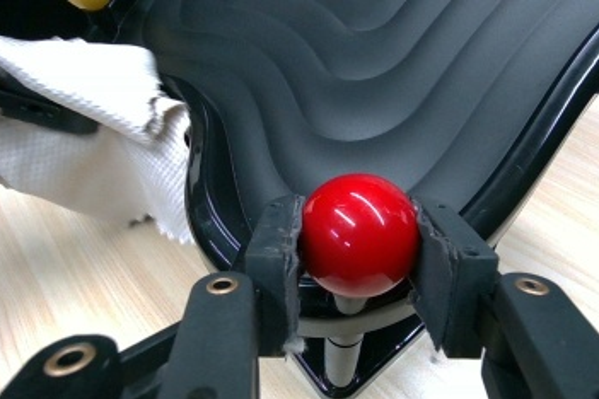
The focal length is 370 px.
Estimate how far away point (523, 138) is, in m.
0.13
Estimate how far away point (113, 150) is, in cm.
19.7
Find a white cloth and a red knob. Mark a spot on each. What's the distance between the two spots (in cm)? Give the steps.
White cloth: at (110, 174), depth ~ 21.2 cm
Red knob: at (359, 234), depth ~ 8.6 cm
Gap across the image ~ 13.3 cm
Depth gap = 21.2 - 8.6 = 12.6 cm
Distance = sqrt(gap across the image**2 + depth gap**2) = sqrt(13.3**2 + 12.6**2) = 18.3 cm
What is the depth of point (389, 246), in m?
0.09
